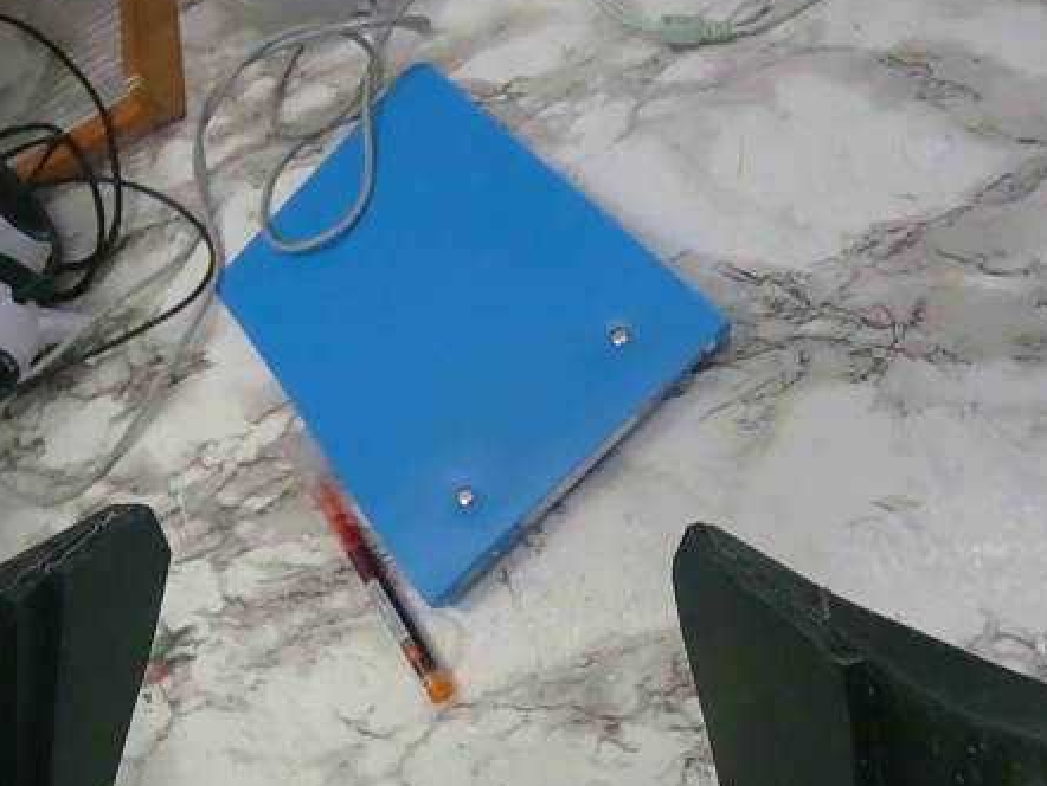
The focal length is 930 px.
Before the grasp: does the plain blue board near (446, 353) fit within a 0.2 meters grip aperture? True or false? True.
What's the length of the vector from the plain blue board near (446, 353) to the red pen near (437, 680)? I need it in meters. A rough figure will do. approx 0.14 meters
